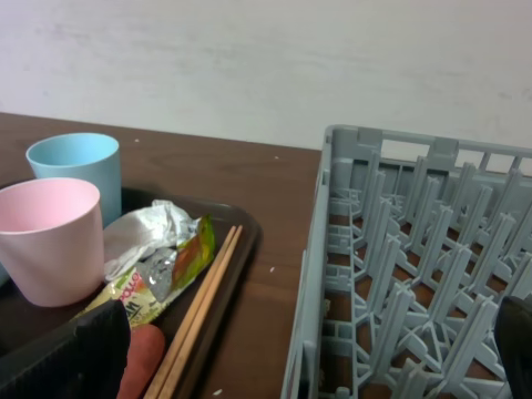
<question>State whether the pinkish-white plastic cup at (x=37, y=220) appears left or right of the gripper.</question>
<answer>left</answer>
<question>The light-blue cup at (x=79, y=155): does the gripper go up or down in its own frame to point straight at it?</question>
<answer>down</answer>
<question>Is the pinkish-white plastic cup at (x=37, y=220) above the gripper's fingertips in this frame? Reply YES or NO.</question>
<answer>YES</answer>
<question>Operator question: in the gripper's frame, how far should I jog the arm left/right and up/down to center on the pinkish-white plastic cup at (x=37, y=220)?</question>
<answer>0.226 m to the left; 0.066 m down</answer>
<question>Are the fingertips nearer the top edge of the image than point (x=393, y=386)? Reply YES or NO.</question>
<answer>YES</answer>
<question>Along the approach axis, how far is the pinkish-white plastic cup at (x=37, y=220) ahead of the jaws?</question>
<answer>0.183 m</answer>
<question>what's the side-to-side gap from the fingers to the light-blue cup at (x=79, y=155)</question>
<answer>0.238 m to the left</answer>
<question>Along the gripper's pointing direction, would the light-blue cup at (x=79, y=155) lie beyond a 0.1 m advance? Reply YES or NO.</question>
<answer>YES</answer>
